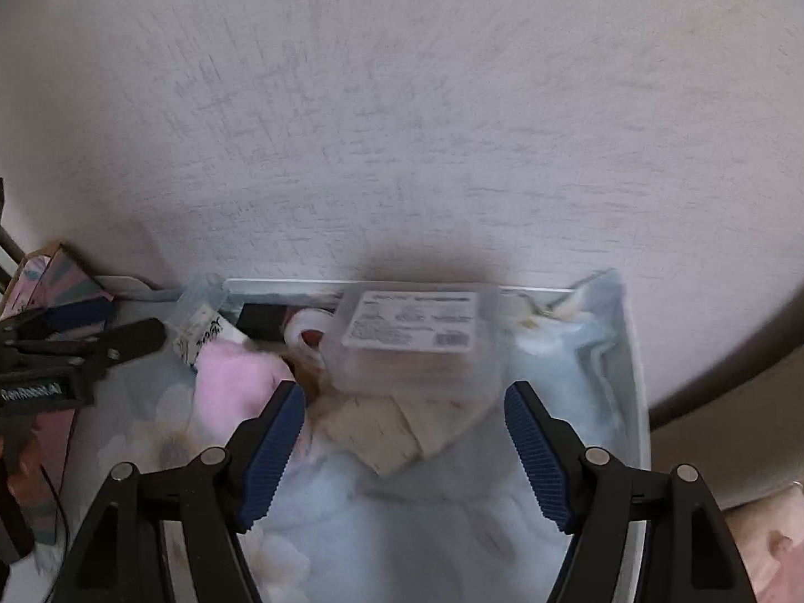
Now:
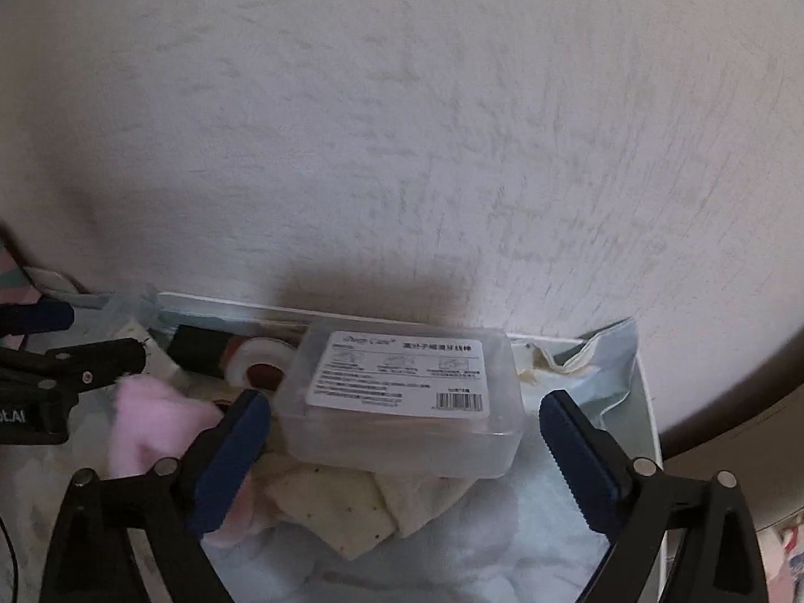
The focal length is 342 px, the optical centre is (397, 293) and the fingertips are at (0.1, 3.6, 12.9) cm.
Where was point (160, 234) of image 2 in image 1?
[216, 236]
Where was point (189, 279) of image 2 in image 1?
[249, 266]
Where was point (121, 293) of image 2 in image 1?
[192, 285]
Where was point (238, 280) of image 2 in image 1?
[288, 263]
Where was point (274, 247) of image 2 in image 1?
[313, 235]
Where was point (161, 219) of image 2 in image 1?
[213, 225]
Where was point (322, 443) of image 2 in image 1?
[356, 380]
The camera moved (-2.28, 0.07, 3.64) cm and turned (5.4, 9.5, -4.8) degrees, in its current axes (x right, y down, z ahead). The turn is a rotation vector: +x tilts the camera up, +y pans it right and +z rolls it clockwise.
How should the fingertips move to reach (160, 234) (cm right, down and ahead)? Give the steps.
In image 1: (216, 236)
Lens distortion: too large to triangulate
Depth by eye ≈ 16.0 cm
Right of the camera ≈ -13.7 cm
Down from the camera ≈ -3.4 cm
Offset = (right, down, depth) − fingertips = (-13.7, -3.4, 16.0) − (0.1, 3.6, 12.9) = (-13.8, -7.0, 3.1) cm
If I closed now, would that point be between the fingertips? no
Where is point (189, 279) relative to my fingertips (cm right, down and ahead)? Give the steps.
In image 1: (249, 266)
Lens distortion: too large to triangulate
Depth by eye ≈ 18.6 cm
Right of the camera ≈ -13.1 cm
Down from the camera ≈ -0.9 cm
Offset = (right, down, depth) − fingertips = (-13.1, -0.9, 18.6) − (0.1, 3.6, 12.9) = (-13.2, -4.5, 5.7) cm
If I closed now, would that point be between the fingertips? no
